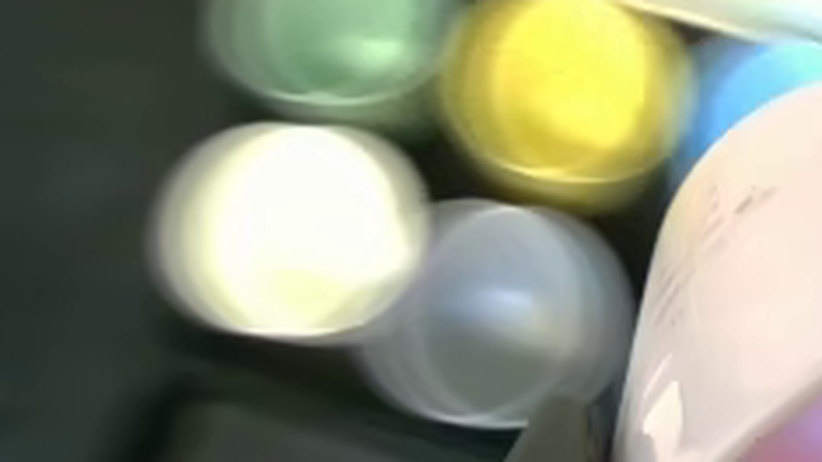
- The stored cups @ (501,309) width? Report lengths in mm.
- 74 millimeters.
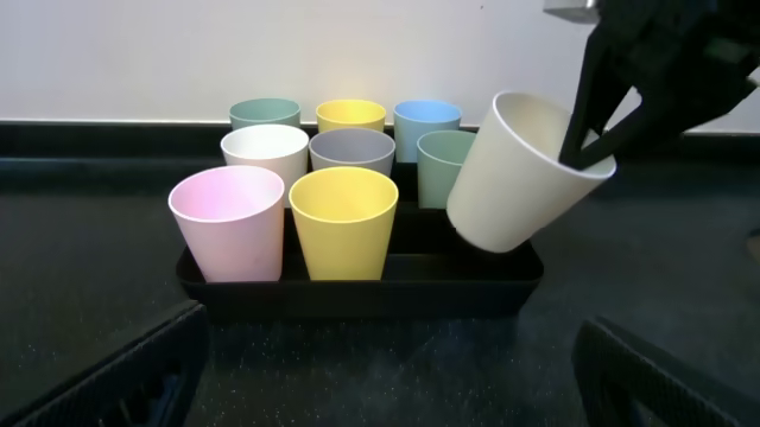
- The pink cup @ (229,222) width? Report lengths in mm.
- 64 millimeters.
